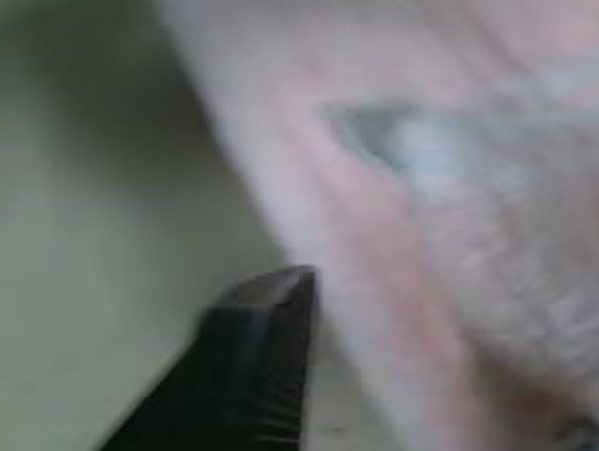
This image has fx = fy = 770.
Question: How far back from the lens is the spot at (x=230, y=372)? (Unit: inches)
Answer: 2.9

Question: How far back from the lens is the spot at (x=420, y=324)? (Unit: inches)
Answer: 4.4

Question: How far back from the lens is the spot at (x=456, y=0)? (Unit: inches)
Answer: 6.8

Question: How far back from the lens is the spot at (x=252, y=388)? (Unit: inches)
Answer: 2.8

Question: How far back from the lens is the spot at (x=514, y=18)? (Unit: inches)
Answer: 6.3

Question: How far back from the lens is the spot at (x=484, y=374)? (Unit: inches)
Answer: 4.0

